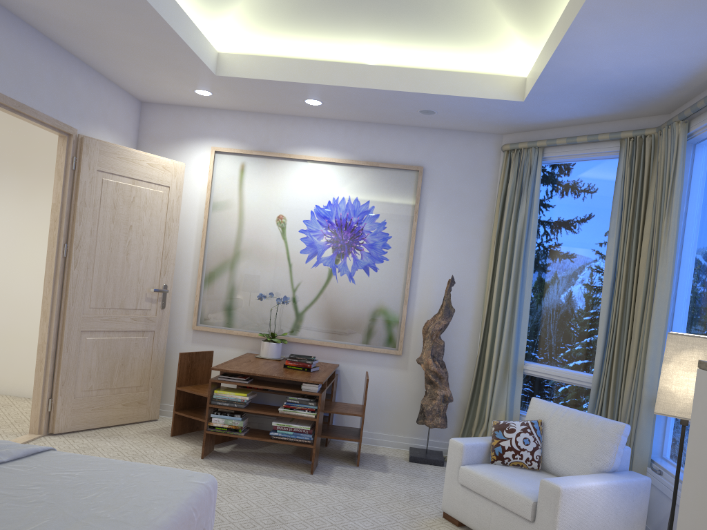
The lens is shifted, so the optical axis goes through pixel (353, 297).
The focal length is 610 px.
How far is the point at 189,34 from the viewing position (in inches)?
138

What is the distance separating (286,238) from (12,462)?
299 cm

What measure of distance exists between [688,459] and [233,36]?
356 cm

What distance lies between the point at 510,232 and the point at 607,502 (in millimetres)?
2114

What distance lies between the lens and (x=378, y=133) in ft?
15.6

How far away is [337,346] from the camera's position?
478 cm

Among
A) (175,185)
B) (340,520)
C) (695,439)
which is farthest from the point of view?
(175,185)

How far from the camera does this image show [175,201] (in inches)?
185

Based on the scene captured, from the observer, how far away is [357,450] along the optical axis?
175 inches

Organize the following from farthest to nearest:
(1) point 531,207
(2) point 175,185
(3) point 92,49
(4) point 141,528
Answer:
(2) point 175,185 > (1) point 531,207 > (3) point 92,49 > (4) point 141,528

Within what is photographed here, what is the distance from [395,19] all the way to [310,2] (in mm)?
528

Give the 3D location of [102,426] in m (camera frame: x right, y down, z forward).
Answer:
(-1.81, 0.92, 4.40)

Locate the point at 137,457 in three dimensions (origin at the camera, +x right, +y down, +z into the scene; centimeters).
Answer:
(-137, 101, 387)

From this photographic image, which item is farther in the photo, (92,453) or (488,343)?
(488,343)

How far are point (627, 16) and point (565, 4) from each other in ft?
1.92

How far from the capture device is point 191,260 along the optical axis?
4.90 m

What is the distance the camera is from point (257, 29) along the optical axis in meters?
3.95

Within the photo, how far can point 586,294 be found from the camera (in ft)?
13.6

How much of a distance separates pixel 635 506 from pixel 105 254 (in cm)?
362

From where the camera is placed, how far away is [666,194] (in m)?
3.52

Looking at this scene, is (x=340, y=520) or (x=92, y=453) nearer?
(x=340, y=520)

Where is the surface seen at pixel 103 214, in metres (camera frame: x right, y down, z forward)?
(-1.73, -0.58, 4.23)
